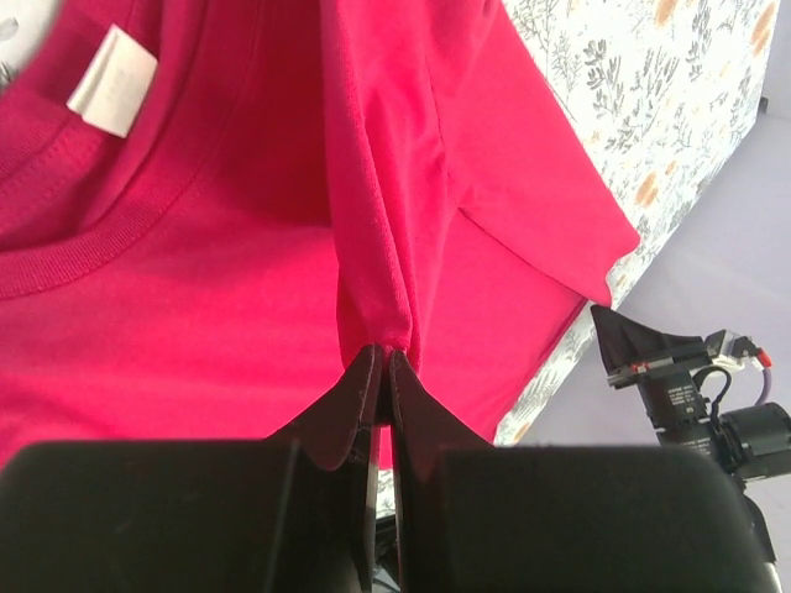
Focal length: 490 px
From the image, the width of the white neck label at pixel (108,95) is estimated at 1.8 cm.
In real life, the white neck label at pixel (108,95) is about 2.6 cm long.
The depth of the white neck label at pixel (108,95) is 13.4 cm.
